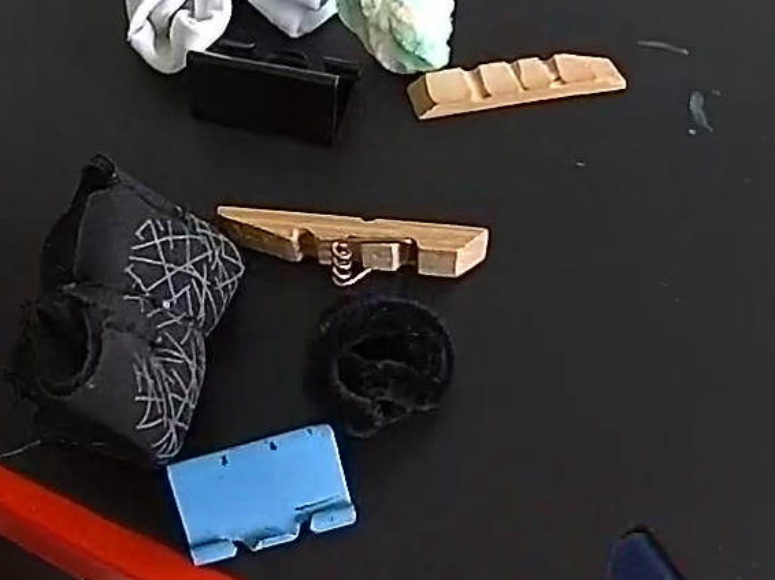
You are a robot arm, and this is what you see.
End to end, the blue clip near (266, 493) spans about 3.1 centimetres.
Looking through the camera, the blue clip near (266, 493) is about 15.4 centimetres away.
